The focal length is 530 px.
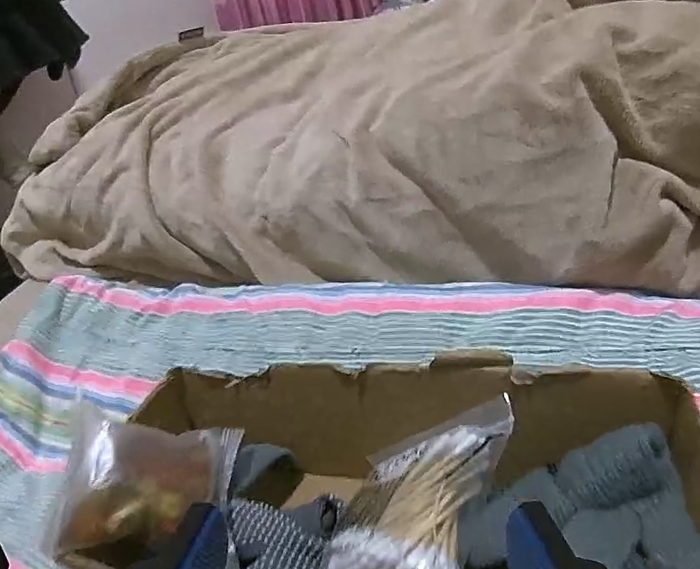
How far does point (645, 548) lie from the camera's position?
127 millimetres

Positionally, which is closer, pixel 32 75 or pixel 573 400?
pixel 573 400

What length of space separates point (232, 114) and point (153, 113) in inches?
4.46

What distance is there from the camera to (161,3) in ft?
7.62

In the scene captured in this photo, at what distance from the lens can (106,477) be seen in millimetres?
193

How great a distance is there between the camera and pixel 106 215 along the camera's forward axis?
1.814 feet

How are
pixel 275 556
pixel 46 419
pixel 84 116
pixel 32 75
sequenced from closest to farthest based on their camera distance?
pixel 275 556 < pixel 46 419 < pixel 84 116 < pixel 32 75

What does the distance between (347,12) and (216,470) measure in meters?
2.68

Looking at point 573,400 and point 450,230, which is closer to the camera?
point 573,400

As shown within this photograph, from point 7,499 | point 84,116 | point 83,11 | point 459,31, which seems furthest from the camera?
point 83,11

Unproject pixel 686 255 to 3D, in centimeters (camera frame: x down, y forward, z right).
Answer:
(-2.7, 29.9, 22.0)

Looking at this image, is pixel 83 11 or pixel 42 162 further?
pixel 83 11

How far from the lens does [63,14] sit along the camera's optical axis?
140.7cm

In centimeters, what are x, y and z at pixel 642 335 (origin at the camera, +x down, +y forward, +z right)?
(2.5, 28.5, 17.7)

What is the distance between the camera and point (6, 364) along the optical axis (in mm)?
388

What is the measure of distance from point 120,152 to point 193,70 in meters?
0.21

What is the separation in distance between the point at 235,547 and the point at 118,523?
5.2 centimetres

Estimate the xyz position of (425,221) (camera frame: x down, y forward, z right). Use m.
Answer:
(-0.046, 0.376, 0.053)

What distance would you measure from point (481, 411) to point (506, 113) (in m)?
0.21

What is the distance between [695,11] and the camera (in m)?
0.29

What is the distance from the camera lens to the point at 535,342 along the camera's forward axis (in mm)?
302

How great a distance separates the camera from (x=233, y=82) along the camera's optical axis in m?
0.62

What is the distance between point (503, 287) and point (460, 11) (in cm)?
35.0
